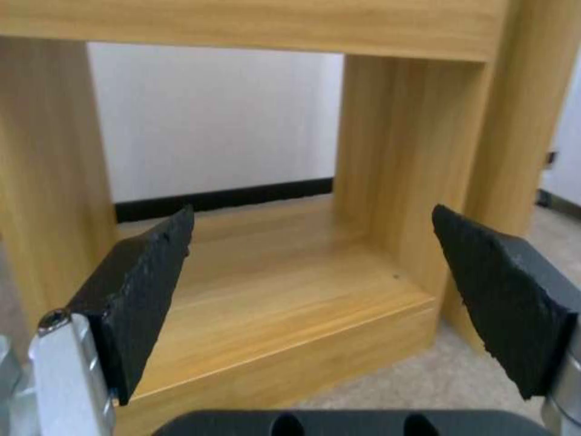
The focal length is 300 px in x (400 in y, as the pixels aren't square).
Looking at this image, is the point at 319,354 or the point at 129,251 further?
the point at 319,354

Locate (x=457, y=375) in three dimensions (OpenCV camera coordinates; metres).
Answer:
(0.291, 0.208, 0.511)

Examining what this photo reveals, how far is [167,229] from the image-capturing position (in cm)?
9.9

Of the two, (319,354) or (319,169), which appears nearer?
(319,354)

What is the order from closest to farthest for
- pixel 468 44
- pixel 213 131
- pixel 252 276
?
1. pixel 468 44
2. pixel 252 276
3. pixel 213 131

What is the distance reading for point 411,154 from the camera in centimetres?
54.1

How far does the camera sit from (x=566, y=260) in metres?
0.812

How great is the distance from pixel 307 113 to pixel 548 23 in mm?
659

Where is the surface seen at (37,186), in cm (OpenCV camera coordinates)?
(-26.5, -2.5, 29.8)

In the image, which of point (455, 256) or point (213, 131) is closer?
point (455, 256)

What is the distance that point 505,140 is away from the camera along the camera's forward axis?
46.5cm

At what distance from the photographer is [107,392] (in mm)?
69

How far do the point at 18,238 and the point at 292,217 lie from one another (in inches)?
20.84

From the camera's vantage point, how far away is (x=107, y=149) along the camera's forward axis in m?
0.799

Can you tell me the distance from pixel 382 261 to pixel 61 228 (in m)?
0.534

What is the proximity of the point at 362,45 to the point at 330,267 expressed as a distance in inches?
13.34

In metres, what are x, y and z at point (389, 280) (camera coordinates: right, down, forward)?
(0.184, 0.089, 0.555)

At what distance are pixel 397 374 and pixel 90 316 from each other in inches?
20.98

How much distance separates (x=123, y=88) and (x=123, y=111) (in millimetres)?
46

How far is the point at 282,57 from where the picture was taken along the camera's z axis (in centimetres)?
89.6

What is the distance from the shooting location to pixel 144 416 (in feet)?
1.207

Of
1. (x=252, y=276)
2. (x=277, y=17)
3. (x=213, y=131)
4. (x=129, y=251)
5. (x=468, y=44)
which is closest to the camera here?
(x=129, y=251)

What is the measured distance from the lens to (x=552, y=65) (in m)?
0.401
